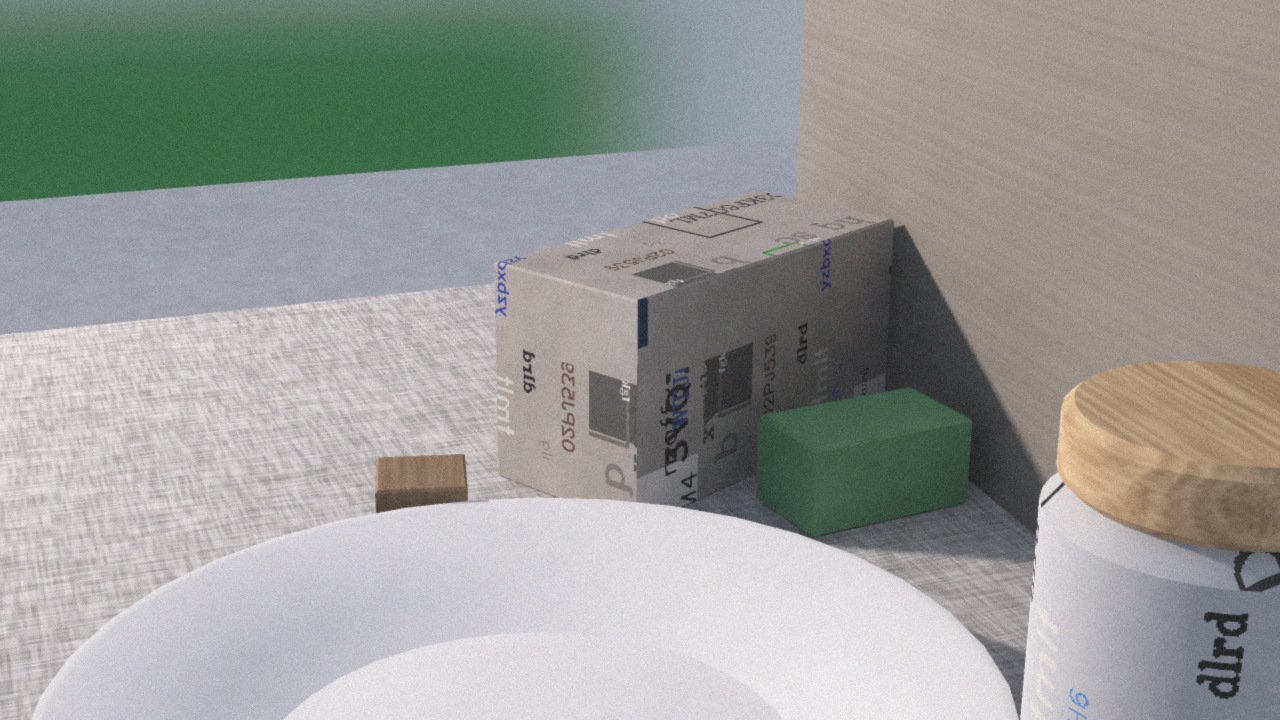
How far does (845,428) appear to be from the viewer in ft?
1.825

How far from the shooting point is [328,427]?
0.638 m

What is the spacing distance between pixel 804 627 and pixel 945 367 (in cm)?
16.3

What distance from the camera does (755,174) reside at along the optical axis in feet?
16.403

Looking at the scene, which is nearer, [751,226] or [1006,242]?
[1006,242]

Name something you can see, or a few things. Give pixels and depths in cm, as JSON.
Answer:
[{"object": "block", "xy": [862, 460], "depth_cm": 55.0}]

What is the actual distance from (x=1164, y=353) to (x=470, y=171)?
460.9 centimetres

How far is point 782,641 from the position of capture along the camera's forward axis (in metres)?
0.468

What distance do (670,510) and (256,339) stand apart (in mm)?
277

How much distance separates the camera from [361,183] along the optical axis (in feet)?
15.980

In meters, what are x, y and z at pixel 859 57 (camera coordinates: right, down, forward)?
(0.080, -0.110, 0.651)

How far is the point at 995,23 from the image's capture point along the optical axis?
21.65 inches

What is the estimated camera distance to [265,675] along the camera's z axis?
0.452 m

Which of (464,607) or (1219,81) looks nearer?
(1219,81)

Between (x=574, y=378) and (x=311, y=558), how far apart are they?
109mm

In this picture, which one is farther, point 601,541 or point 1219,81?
point 601,541

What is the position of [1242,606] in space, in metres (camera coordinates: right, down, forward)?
(0.098, 0.040, 0.291)

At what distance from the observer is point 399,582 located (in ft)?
1.617
